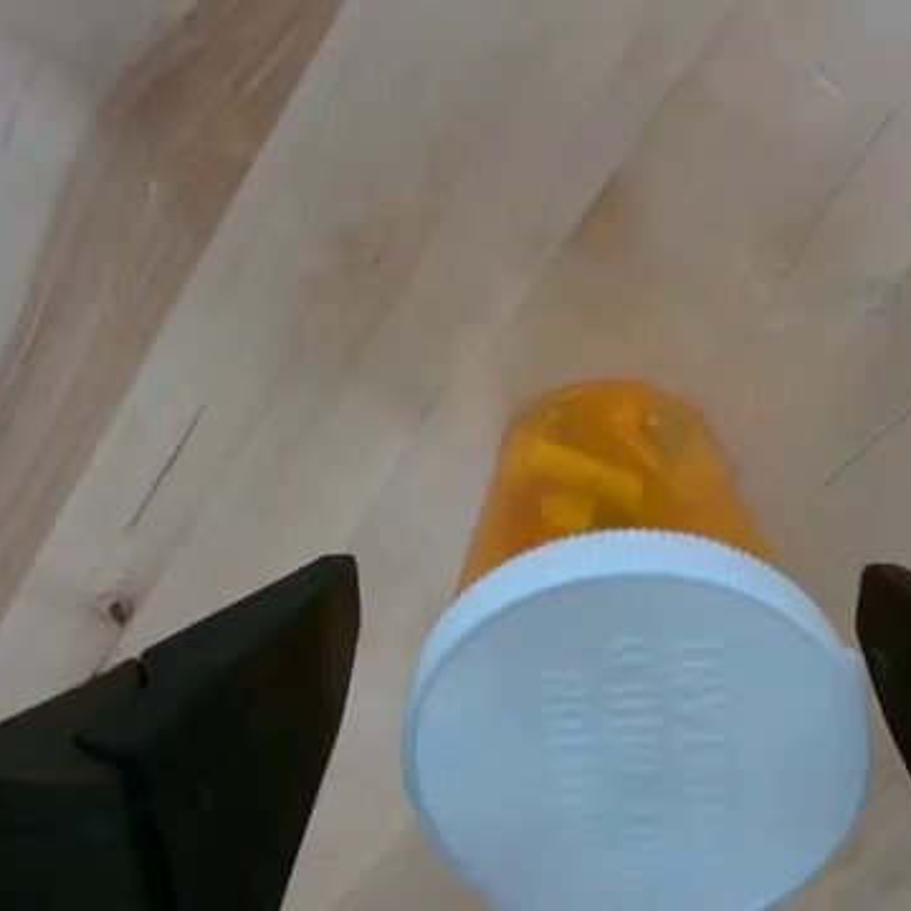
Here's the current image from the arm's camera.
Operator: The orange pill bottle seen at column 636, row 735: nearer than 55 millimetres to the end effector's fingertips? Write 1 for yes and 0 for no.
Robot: 1
